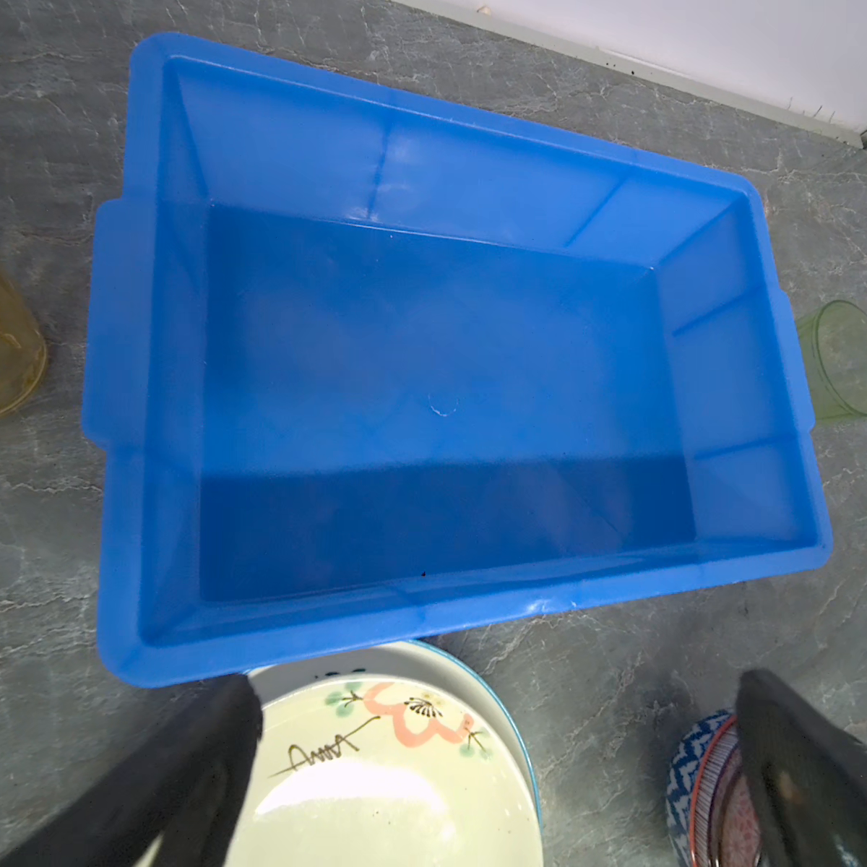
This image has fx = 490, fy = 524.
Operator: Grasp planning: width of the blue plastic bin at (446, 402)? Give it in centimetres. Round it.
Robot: About 24 centimetres
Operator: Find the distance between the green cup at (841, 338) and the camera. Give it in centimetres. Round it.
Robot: About 35 centimetres
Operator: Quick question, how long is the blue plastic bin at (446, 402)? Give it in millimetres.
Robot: About 373 millimetres
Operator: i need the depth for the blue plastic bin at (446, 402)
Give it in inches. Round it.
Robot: About 13 inches
